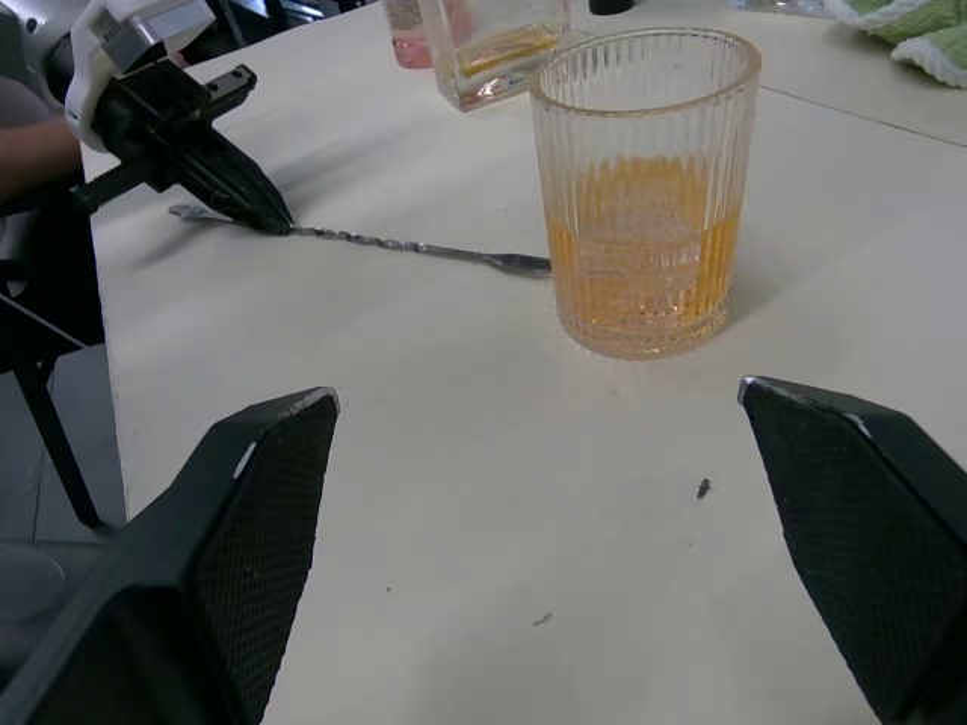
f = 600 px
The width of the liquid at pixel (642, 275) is 6.1 centimeters.
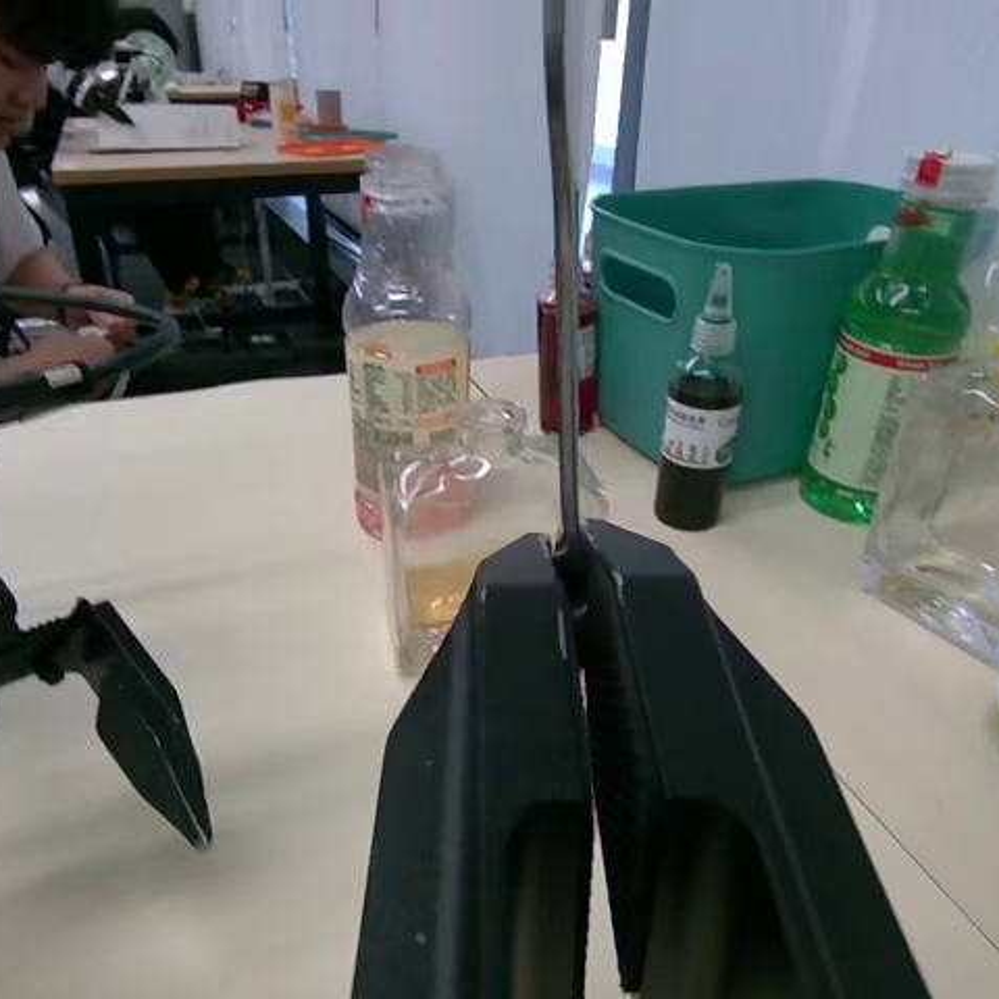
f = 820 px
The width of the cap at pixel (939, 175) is 2.3 centimeters.
